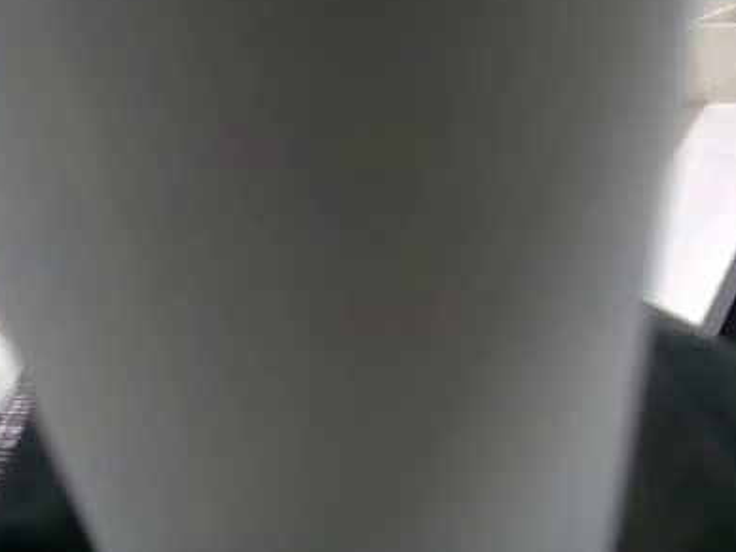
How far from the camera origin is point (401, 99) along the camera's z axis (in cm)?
4.4

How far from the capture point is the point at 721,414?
66 mm

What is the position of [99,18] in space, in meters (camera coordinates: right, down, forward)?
(-0.015, -0.014, 0.041)

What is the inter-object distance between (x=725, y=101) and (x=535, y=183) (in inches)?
11.75

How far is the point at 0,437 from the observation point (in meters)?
0.06

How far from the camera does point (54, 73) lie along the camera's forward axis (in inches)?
1.69

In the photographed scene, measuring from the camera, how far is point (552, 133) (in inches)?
1.90

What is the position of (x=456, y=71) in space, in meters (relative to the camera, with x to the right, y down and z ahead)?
(0.005, -0.012, 0.044)

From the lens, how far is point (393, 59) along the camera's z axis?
43 millimetres

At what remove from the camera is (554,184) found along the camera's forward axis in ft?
0.17

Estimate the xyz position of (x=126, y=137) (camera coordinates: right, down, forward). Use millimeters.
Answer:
(-14, -8, 44)

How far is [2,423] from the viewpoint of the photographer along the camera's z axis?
6.4 cm

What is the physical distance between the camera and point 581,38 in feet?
0.15
